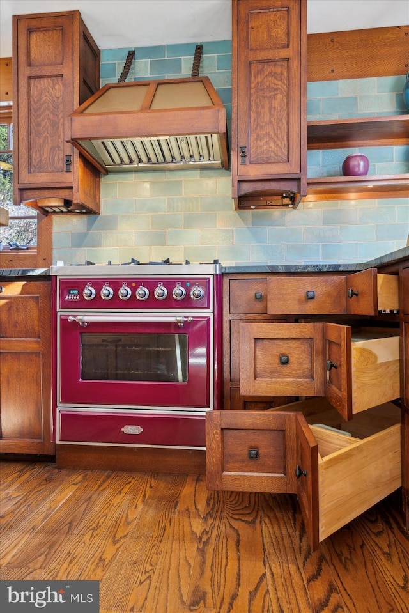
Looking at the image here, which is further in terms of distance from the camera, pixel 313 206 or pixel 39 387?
pixel 313 206

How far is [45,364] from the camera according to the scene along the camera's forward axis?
5.83 ft

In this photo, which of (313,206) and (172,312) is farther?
(313,206)

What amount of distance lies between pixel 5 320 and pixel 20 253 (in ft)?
2.55

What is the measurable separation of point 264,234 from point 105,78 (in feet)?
4.66

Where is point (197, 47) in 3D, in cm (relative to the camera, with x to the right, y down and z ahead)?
(-4, -158, 226)

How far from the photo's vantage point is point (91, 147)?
6.75 ft

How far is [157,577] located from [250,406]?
0.83m

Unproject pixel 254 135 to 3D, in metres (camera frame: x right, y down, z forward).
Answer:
(0.25, -0.88, 1.91)

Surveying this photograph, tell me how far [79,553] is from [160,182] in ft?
6.43

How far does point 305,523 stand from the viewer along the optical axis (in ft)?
3.37

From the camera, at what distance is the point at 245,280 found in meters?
1.69

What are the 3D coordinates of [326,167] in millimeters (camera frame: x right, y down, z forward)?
(740, -842, 2240)

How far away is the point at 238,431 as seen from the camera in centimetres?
130

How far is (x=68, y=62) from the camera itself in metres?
2.04

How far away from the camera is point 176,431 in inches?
64.8

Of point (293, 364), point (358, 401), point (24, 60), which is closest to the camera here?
point (358, 401)

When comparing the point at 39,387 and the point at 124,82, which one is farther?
the point at 124,82

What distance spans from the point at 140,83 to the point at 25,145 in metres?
0.73

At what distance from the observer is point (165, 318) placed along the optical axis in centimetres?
164

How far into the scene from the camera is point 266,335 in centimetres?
136

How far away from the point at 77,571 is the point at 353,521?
91 centimetres

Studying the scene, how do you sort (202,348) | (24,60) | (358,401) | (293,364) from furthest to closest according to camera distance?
(24,60)
(202,348)
(293,364)
(358,401)
